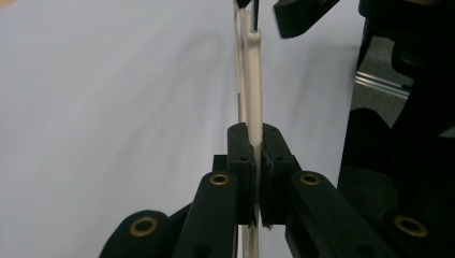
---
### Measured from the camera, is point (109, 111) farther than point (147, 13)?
No.

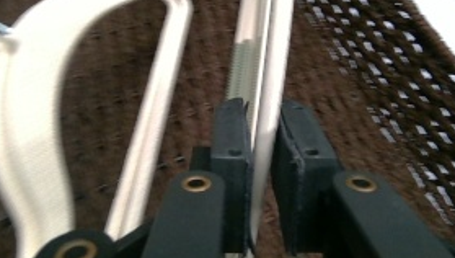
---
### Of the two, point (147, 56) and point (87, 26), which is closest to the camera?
Point (87, 26).

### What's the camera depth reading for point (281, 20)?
83 mm.

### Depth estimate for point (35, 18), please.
150 mm.

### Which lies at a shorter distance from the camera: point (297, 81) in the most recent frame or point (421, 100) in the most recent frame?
Point (421, 100) in the most recent frame.

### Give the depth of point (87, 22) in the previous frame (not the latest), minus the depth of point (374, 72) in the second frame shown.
101 mm.

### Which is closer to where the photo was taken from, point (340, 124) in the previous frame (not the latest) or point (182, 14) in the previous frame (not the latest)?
Point (340, 124) in the previous frame (not the latest).

